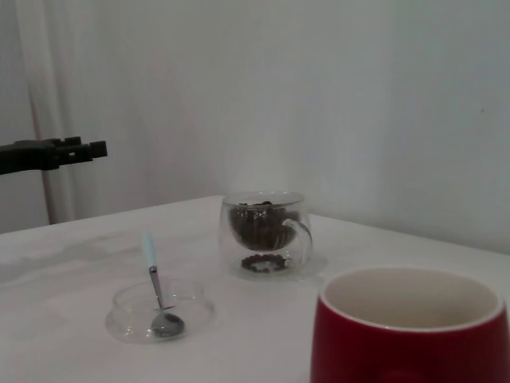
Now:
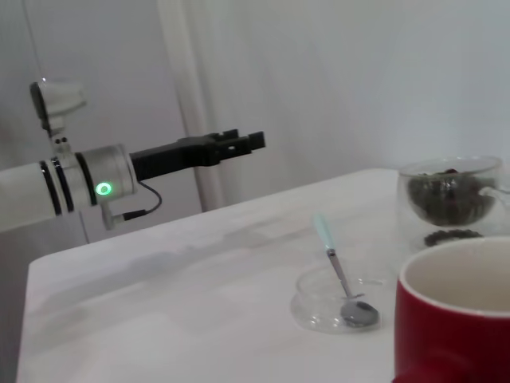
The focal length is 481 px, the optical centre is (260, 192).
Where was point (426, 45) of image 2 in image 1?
[268, 89]
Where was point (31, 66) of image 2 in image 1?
out of view
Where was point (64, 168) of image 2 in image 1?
out of view
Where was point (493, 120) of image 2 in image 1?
[315, 161]
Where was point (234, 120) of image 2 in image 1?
[89, 129]
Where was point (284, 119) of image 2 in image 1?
[141, 137]
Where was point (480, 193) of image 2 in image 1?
[283, 223]
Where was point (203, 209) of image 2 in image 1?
[51, 220]
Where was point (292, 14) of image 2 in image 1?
[154, 39]
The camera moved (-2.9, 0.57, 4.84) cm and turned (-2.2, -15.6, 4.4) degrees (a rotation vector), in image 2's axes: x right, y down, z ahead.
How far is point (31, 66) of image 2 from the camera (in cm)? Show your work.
Same point in image 1: out of view, so can't triangulate
Depth ≈ 133.1 cm
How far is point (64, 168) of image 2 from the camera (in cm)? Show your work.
Same point in image 1: out of view, so can't triangulate
Depth ≈ 45.6 cm
